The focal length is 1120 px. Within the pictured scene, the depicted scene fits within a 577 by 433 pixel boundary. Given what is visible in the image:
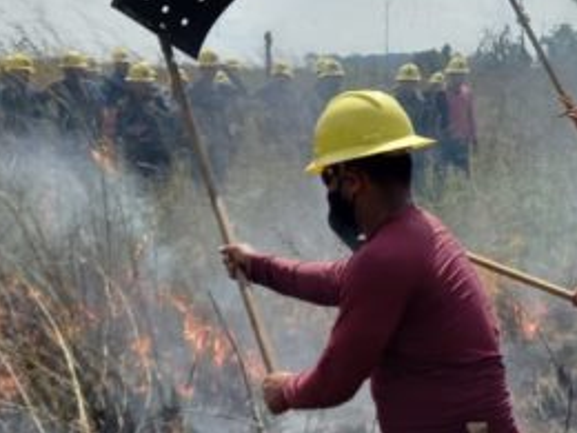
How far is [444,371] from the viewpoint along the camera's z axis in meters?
2.81

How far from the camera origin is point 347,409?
19.6 ft

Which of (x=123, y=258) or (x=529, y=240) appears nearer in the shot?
(x=123, y=258)

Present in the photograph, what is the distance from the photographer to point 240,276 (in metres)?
3.57

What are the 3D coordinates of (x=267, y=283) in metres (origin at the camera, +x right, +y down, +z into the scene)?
(-0.06, 0.21, 3.49)

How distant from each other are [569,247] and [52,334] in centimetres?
525

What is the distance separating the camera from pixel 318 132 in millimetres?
2929

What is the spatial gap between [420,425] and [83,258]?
2684 mm

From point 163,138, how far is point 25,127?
252cm

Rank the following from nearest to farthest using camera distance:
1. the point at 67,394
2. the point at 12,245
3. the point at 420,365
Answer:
the point at 420,365 < the point at 67,394 < the point at 12,245

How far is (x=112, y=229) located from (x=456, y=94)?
641cm

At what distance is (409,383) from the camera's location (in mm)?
2842

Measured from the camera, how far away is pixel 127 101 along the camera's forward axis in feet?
31.6

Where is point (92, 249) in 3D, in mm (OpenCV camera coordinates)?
(-880, 152, 5271)

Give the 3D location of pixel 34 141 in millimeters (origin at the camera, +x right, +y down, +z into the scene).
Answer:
(-1426, -429, 6638)

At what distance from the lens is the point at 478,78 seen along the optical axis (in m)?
18.0

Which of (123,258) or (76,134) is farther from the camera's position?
(76,134)

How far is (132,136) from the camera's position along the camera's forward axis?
9089 millimetres

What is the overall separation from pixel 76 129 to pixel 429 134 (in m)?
4.58

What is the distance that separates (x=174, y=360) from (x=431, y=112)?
583 centimetres

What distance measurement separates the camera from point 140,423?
461cm

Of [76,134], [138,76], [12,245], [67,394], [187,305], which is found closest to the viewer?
[67,394]

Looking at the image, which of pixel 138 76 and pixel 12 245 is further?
pixel 138 76
